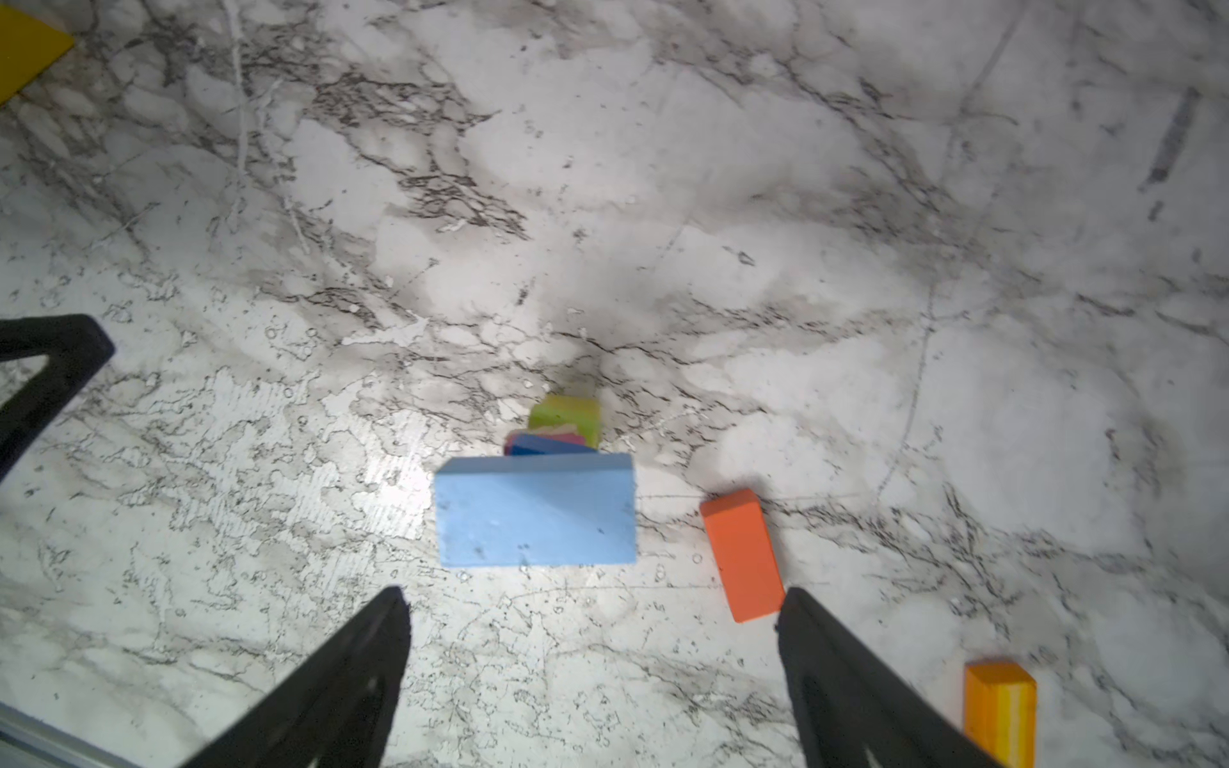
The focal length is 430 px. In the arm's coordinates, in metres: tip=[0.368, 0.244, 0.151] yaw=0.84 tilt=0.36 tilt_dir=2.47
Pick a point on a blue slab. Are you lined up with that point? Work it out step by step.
Blue slab: at (522, 510)
Going straight down, the gripper lands at: (595, 534)
Error right in the image ~ -0.022 m
Error up in the image ~ 0.008 m
Image right, in the arm's axes = (cos(yaw), sin(yaw)) = (cos(0.84), sin(0.84)) = (0.667, 0.745)
Image up, in the arm's axes = (-sin(yaw), cos(yaw)) = (-0.745, 0.667)
Move = error right * image right + error up * image up = -0.022 * (0.667, 0.745) + 0.008 * (-0.745, 0.667) = (-0.021, -0.011) m
Target = tip + move = (0.368, 0.244) + (-0.021, -0.011) = (0.347, 0.233) m
Distance to move = sqrt((-0.021)**2 + (-0.011)**2) = 0.024 m
Lined up (within 0.02 m)? 0.024 >= 0.02, so no
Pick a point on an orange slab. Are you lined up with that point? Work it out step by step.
Orange slab: at (731, 516)
Going straight down, the gripper lands at: (595, 534)
Error right in the image ~ 0.069 m
Error up in the image ~ -0.034 m (as if seen from straight overhead; perspective puts the point's pixel above the landing spot)
Image right, in the arm's axes = (cos(yaw), sin(yaw)) = (cos(0.84), sin(0.84)) = (0.667, 0.745)
Image up, in the arm's axes = (-sin(yaw), cos(yaw)) = (-0.745, 0.667)
Move = error right * image right + error up * image up = 0.069 * (0.667, 0.745) + (-0.034) * (-0.745, 0.667) = (0.071, 0.029) m
Target = tip + move = (0.368, 0.244) + (0.071, 0.029) = (0.439, 0.273) m
Distance to move = sqrt(0.071**2 + 0.029**2) = 0.077 m
Lined up (within 0.02 m)? 0.077 >= 0.02, so no
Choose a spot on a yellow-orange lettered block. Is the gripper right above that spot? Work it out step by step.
Yellow-orange lettered block: at (1000, 689)
Going straight down, the gripper lands at: (595, 534)
Error right in the image ~ 0.216 m
Error up in the image ~ -0.125 m
Image right, in the arm's axes = (cos(yaw), sin(yaw)) = (cos(0.84), sin(0.84)) = (0.667, 0.745)
Image up, in the arm's axes = (-sin(yaw), cos(yaw)) = (-0.745, 0.667)
Move = error right * image right + error up * image up = 0.216 * (0.667, 0.745) + (-0.125) * (-0.745, 0.667) = (0.237, 0.078) m
Target = tip + move = (0.368, 0.244) + (0.237, 0.078) = (0.605, 0.322) m
Distance to move = sqrt(0.237**2 + 0.078**2) = 0.250 m
Lined up (within 0.02 m)? 0.250 >= 0.02, so no
